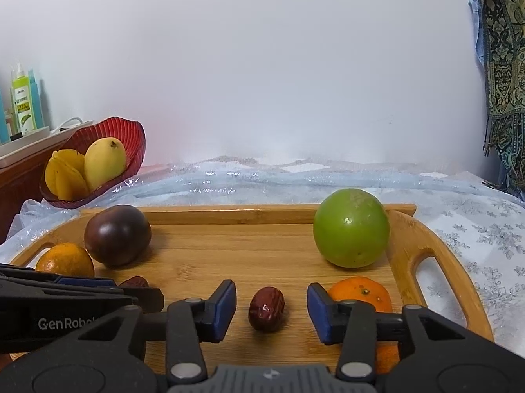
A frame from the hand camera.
### To crop this photo so the green fruit at pixel <350, 224> stays in but the small orange at pixel <68, 259> is cut off, which side should I trim from, left or right?
left

### Tap the small orange at pixel <68, 259> on its right side, camera view. Does the small orange at pixel <68, 259> end up closer or farther, relative to the green fruit at pixel <350, 224>?
farther

### After a left-right mirror of this image, would the part of the red bowl at pixel <129, 132> sit in the left or right half?
right

